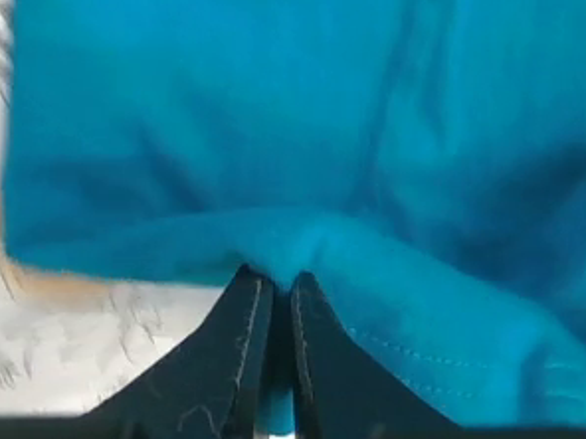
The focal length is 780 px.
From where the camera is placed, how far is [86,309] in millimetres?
205

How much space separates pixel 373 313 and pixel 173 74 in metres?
0.08

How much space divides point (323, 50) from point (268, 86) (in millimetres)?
19

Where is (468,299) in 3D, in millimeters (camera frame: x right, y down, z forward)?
(41, 18, 182)

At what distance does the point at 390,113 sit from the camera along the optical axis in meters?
0.23

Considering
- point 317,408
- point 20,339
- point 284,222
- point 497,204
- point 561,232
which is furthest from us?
point 497,204

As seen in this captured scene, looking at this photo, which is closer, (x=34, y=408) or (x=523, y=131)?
(x=34, y=408)

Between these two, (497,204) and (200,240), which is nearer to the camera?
(200,240)

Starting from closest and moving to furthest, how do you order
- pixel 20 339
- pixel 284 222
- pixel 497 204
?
pixel 284 222, pixel 20 339, pixel 497 204

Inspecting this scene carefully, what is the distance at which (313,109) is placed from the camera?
0.21 meters

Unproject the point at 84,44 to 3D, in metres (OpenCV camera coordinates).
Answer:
(-0.048, -0.040, 0.175)

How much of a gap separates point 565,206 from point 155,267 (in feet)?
0.43

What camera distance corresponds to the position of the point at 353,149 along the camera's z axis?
22.8cm

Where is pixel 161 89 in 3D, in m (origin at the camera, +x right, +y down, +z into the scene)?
(-0.032, -0.032, 0.190)

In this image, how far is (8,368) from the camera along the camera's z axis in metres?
0.20

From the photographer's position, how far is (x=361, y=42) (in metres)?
0.21

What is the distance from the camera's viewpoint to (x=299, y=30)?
7.98 inches

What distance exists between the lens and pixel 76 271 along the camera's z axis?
19.4 cm

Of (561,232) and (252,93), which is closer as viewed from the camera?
(252,93)

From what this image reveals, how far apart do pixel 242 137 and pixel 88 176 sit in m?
0.04

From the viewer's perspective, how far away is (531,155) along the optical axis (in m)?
0.26

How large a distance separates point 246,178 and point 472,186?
82 mm

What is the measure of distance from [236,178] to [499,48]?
9.5 cm
